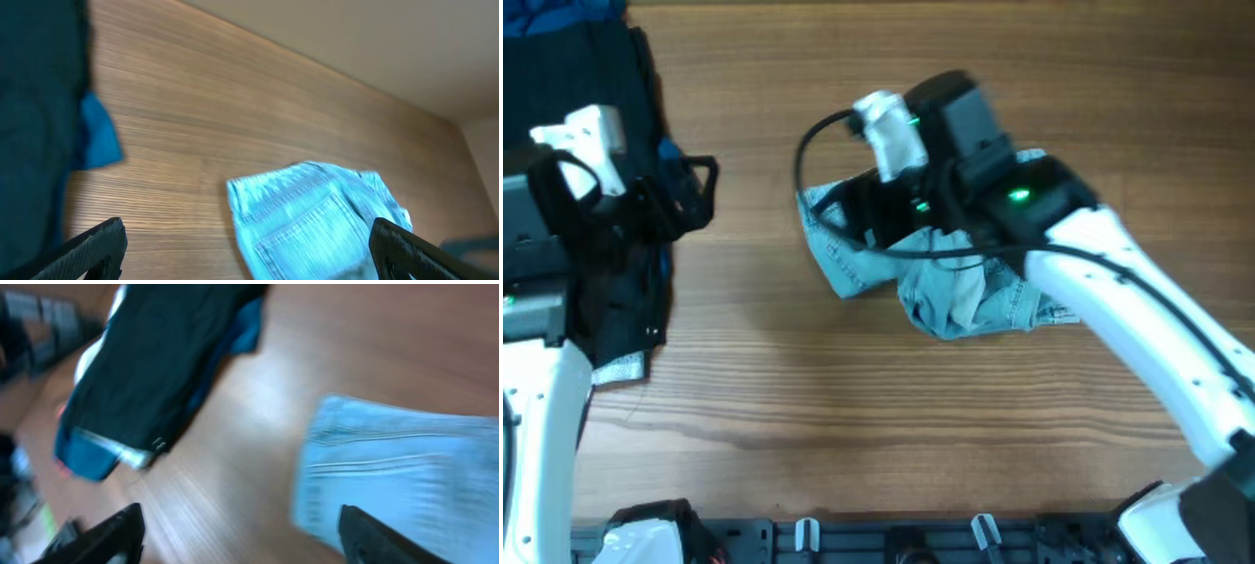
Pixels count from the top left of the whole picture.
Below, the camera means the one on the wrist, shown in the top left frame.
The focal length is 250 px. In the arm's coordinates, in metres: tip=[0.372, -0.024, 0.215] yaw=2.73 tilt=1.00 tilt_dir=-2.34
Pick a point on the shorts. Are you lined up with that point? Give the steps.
Shorts: at (313, 221)
Going straight down, the gripper lands at: (148, 249)
Error right in the image ~ 0.187 m
Error up in the image ~ 0.037 m
Image right, in the arm's axes = (cos(yaw), sin(yaw)) = (cos(2.73), sin(2.73)) = (-0.916, 0.400)
Image up, in the arm's axes = (-sin(yaw), cos(yaw)) = (-0.400, -0.916)
Move = error right * image right + error up * image up = 0.187 * (-0.916, 0.400) + 0.037 * (-0.400, -0.916) = (-0.186, 0.041) m
Goal = tip + move = (0.372, -0.024) + (-0.186, 0.041) = (0.186, 0.017) m
Distance to move = sqrt((-0.186)**2 + 0.041**2) = 0.190 m
Lined up (within 0.02 m)? 0.190 >= 0.02, so no
